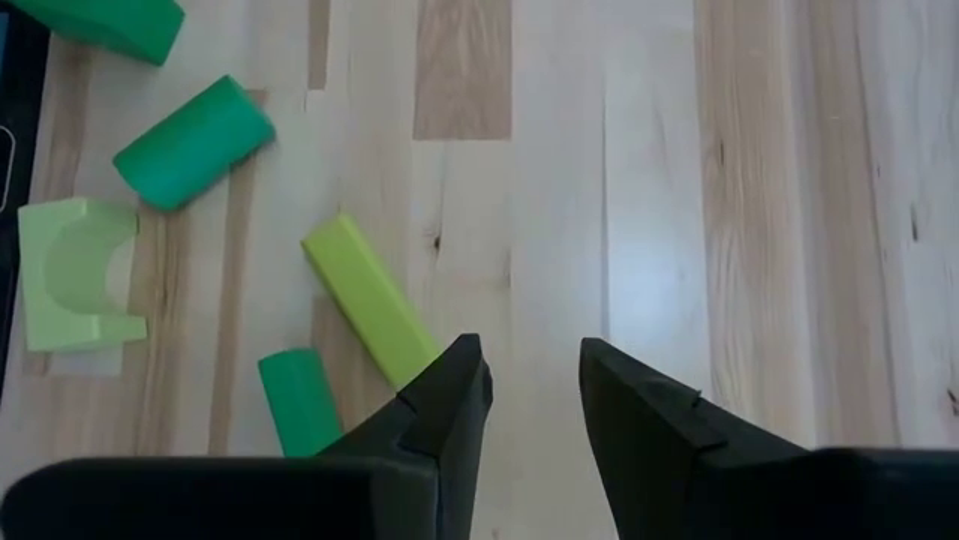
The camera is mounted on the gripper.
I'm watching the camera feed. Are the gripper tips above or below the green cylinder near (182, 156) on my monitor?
Below.
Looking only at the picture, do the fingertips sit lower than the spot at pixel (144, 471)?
No.
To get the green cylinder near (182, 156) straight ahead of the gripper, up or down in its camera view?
Up.
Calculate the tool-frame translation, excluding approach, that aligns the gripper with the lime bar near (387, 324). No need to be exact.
5 centimetres left, 4 centimetres down.
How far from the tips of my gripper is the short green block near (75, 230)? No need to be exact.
21 centimetres.
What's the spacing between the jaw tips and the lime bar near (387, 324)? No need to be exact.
11 centimetres.
